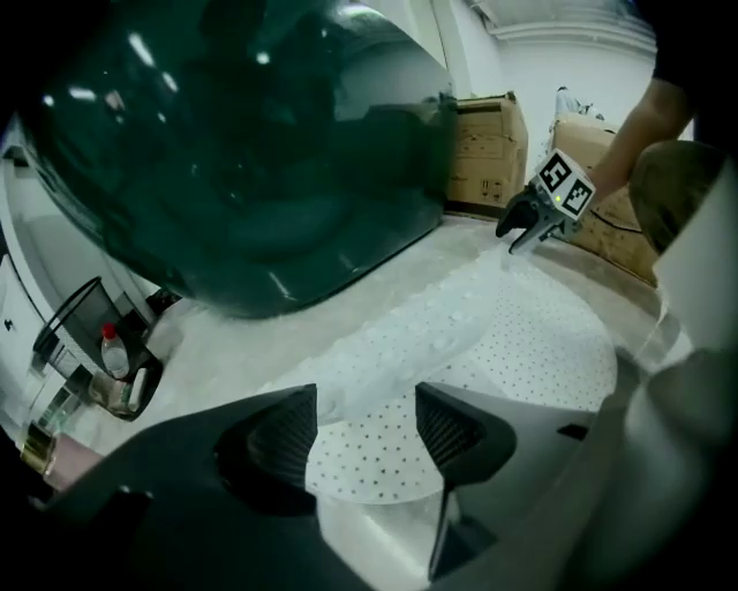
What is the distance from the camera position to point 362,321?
297 mm

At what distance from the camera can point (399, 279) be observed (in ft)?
1.257

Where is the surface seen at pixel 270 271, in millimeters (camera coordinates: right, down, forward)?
(-167, -41, 273)

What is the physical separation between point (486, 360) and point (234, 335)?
47.0 centimetres

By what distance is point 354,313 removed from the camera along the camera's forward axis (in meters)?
0.319

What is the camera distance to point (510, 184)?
0.533m

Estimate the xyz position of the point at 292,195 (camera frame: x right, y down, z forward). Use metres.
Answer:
(-0.113, -0.150, 0.226)

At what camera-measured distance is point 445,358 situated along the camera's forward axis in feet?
0.710

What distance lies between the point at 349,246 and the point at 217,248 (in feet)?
0.791

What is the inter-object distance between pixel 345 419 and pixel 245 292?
267mm

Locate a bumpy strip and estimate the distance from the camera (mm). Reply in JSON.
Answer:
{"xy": [427, 328], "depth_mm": 262}

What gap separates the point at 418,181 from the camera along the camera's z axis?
408 mm

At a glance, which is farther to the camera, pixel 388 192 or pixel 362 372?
pixel 388 192

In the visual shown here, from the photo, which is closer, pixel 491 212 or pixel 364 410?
pixel 364 410

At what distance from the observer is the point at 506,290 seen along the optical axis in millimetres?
287

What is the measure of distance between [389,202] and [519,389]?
0.422 m

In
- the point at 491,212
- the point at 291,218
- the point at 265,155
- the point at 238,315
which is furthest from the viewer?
the point at 491,212

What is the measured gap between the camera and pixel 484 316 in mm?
254
